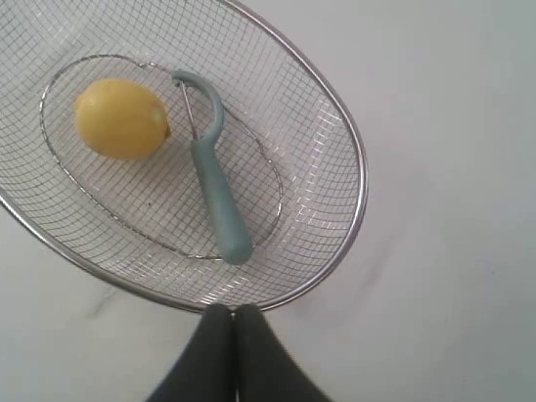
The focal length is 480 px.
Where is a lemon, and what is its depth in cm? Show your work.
Pixel: (120, 114)
Edge pixels: (75, 118), (166, 118)
Apparent size = 166 - 75 = 91 px
Actual size: about 6.2 cm
Depth = focal length * actual size / apparent size = 480 * 6.2 / 91 = 32.7 cm
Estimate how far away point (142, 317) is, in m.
0.348
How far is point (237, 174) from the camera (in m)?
0.381
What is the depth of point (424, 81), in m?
0.417
